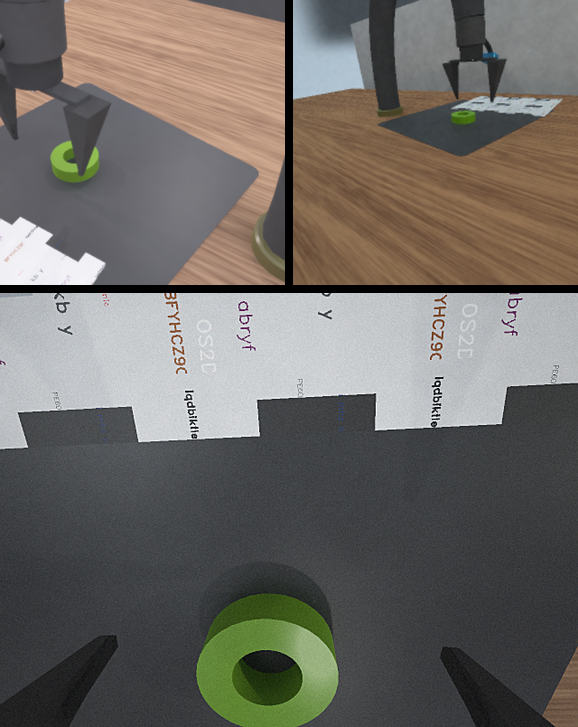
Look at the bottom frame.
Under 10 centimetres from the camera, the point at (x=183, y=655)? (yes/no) No
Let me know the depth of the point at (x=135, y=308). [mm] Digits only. 118
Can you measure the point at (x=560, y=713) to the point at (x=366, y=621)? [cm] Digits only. 12
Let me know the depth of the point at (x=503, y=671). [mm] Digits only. 168
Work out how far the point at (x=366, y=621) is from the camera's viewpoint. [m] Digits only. 0.16
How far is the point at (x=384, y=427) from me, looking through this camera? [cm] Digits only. 13
